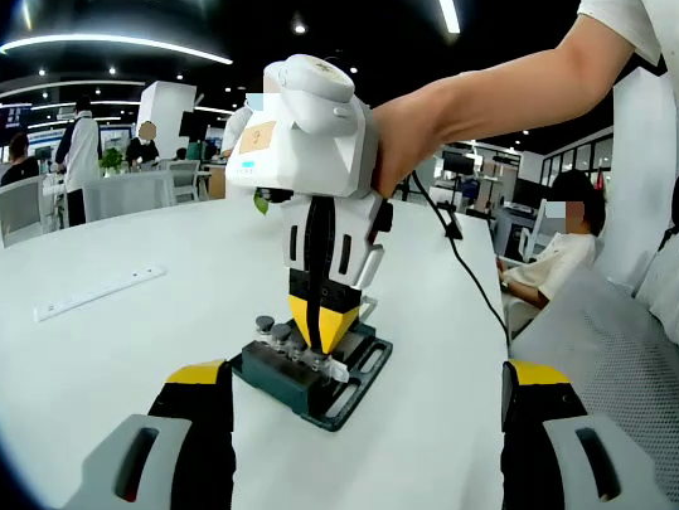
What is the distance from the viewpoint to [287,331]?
0.24 meters

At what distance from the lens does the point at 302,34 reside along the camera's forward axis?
3015mm

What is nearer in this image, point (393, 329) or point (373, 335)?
point (373, 335)

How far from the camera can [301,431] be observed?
20.0 centimetres

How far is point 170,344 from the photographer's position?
273mm

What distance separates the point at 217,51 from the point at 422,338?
17.405ft

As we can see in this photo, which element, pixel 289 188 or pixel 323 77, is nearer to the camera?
pixel 323 77

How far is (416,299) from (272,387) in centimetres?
31.8

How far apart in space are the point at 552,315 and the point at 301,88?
38.3 cm

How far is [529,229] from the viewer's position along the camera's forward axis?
6.877 ft

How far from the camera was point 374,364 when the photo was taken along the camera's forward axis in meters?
0.29

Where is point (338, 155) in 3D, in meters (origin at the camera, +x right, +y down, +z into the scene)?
(-0.001, -0.053, 0.136)

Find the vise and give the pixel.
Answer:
[355, 380]

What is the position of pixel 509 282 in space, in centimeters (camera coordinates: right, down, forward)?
(67.6, 11.3, 90.9)

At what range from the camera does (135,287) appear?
0.37 m

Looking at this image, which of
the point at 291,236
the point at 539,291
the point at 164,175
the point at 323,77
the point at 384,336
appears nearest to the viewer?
the point at 323,77

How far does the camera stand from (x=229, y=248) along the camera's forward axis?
1.988 feet

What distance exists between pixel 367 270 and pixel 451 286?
420 mm
